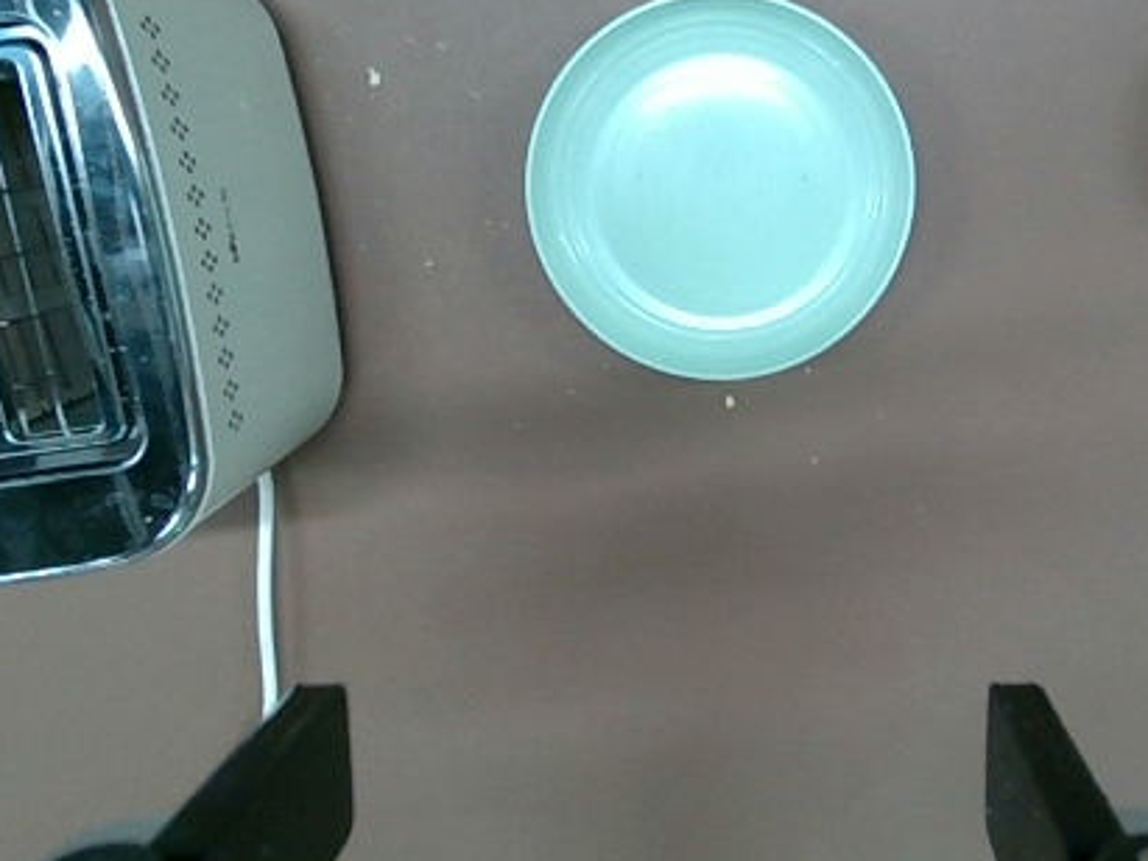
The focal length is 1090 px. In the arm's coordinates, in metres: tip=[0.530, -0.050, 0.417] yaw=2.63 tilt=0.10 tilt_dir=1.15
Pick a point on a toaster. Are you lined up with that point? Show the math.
Toaster: at (82, 104)
Spot straight below the gripper: (713, 266)
Offset right in the picture: about -0.221 m
Offset up in the picture: about 0.093 m
Picture right, in the arm's axes = (cos(yaw), sin(yaw)) = (cos(2.63), sin(2.63)) = (-0.872, 0.490)
Picture up, in the arm's axes = (-sin(yaw), cos(yaw)) = (-0.490, -0.872)
Move = offset right * picture right + offset up * picture up = -0.221 * (-0.872, 0.490) + 0.093 * (-0.490, -0.872) = (0.147, -0.189) m
Target = tip + move = (0.530, -0.050) + (0.147, -0.189) = (0.677, -0.239) m
Length of the move = sqrt(0.147^2 + (-0.189)^2) = 0.239 m
Lined up (within 0.02 m)? 0.239 >= 0.02, so no
